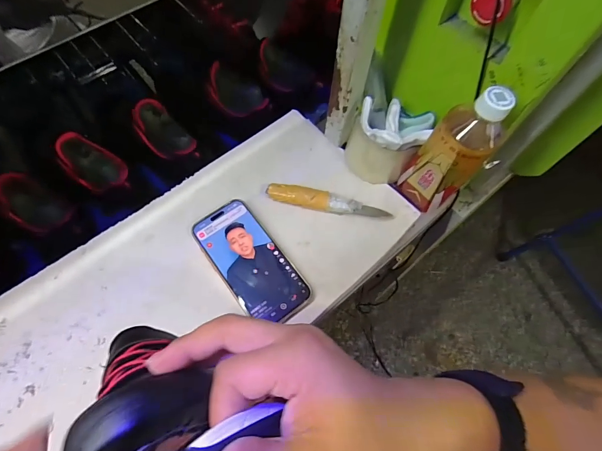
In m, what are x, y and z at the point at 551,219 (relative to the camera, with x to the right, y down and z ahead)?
(1.003, -0.023, 1.388)

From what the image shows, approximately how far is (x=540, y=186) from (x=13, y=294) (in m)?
1.66

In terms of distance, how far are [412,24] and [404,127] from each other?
11.8 cm

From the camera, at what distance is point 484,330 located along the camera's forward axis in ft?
4.12

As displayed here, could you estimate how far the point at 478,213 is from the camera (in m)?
1.30

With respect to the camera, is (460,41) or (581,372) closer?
(460,41)

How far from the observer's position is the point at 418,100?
0.45 meters

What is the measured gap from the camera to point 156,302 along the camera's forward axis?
0.40 metres

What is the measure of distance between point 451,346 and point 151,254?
1132mm

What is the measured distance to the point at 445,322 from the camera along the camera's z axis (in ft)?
4.09

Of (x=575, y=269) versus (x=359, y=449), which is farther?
(x=575, y=269)

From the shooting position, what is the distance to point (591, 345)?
1321 millimetres

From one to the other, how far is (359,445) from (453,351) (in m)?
1.21

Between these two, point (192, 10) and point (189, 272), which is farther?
point (192, 10)

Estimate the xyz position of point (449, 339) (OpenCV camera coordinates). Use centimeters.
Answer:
(52.6, 40.7, 122.9)

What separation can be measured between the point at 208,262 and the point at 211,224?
0.05 meters

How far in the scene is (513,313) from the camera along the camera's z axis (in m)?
1.29

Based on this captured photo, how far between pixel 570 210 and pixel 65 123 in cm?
169.9

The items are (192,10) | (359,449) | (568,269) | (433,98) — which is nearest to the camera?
(359,449)

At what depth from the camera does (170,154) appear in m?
0.53

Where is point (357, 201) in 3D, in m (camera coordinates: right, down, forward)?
(0.074, -0.032, 0.456)

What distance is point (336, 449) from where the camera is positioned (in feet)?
0.51

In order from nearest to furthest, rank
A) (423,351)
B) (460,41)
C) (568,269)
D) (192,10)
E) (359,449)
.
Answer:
(359,449) < (460,41) < (192,10) < (423,351) < (568,269)
